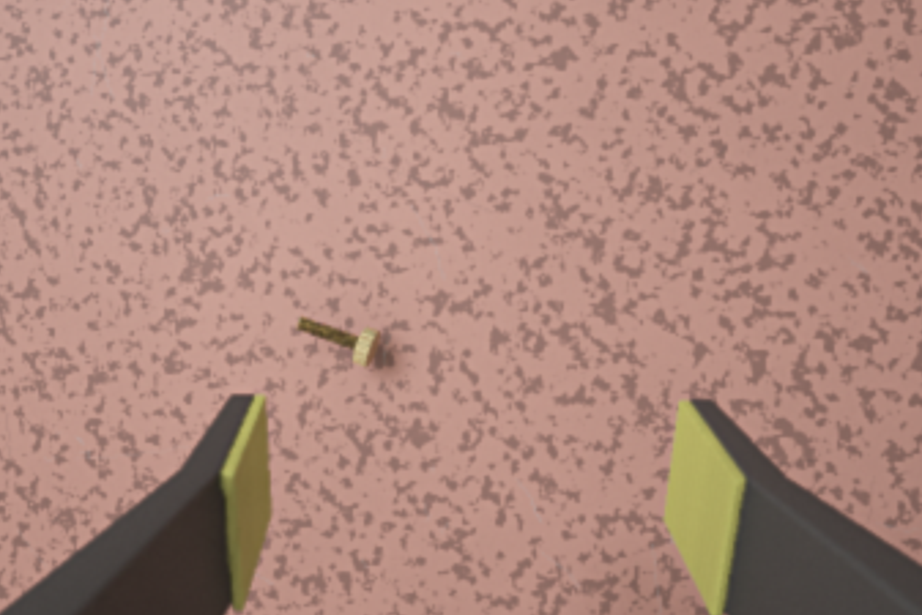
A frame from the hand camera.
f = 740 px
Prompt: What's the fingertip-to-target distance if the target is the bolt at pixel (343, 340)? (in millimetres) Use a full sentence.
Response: Right now, the bolt at pixel (343, 340) is 105mm from the gripper tips.

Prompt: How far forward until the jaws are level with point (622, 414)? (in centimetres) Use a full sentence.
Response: In the gripper's forward direction, the gap from the tips to point (622, 414) measures 8.4cm.

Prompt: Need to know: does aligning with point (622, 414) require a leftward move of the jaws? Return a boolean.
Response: False

